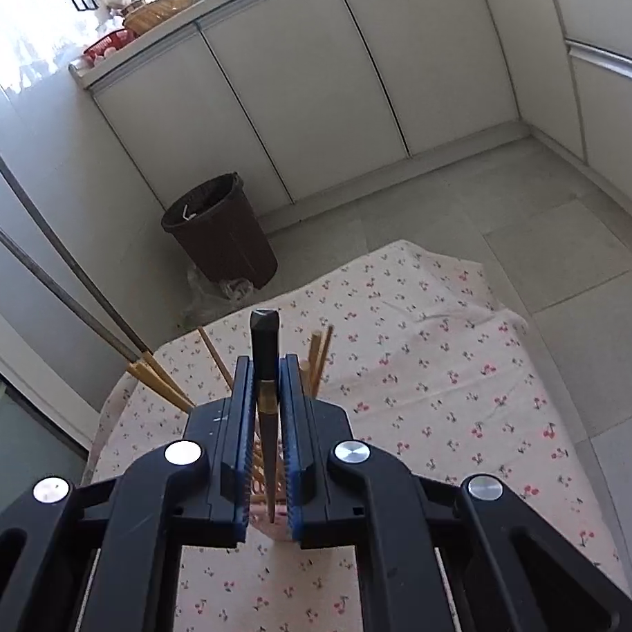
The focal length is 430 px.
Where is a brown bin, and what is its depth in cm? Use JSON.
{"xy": [215, 225], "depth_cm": 108.6}
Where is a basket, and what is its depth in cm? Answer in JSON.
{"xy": [142, 19], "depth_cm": 111.4}
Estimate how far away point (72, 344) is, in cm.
80.0
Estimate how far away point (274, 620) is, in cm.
29.4
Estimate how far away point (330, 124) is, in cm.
119.3
